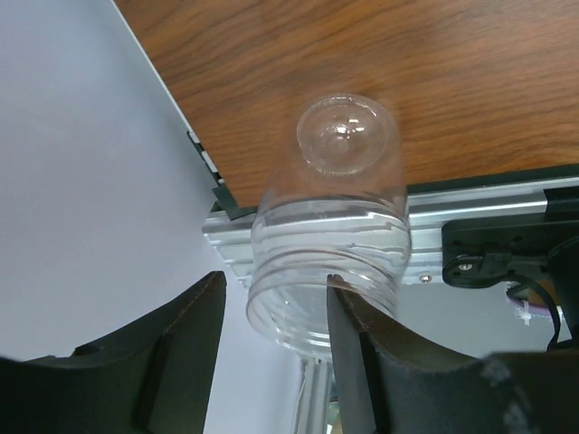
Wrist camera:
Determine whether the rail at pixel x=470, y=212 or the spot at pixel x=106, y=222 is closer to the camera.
the spot at pixel x=106, y=222
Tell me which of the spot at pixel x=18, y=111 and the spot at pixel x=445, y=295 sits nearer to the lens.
the spot at pixel x=18, y=111
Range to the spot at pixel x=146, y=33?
roughly 195 millimeters
